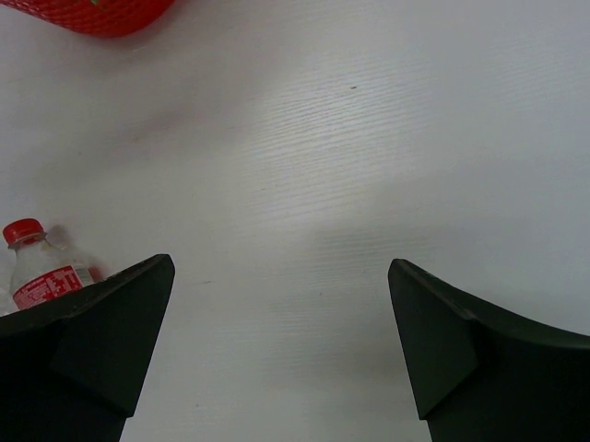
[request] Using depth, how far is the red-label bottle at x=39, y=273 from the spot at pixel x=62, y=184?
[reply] The distance is about 100 mm.
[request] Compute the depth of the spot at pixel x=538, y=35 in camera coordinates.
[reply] That's 257 mm.
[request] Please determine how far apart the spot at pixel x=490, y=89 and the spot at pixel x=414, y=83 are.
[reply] They're about 55 mm apart.
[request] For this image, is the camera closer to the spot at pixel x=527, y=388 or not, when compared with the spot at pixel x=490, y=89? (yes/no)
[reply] yes
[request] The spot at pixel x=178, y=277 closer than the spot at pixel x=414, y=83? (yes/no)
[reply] no
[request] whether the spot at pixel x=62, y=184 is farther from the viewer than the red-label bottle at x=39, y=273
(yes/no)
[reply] yes
